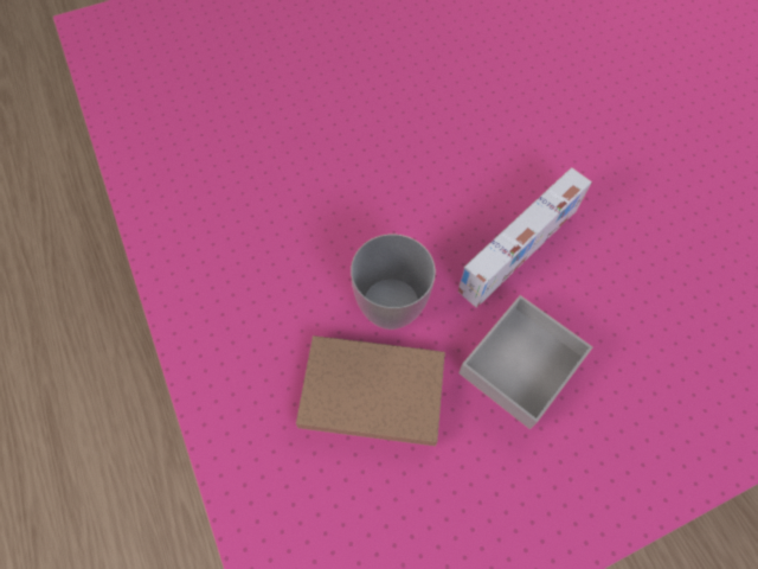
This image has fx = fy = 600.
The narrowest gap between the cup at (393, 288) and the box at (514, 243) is 1.4 in.
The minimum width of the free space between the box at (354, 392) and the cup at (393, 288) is 0.7 in.
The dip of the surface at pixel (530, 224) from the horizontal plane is 0°.
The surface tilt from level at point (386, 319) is 84°.
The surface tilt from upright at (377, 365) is 90°.
